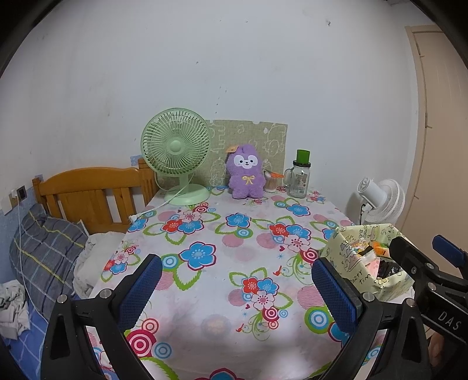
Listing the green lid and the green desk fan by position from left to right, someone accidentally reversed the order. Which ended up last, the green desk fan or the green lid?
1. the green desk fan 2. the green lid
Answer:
1
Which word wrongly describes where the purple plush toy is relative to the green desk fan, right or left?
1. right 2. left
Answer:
2
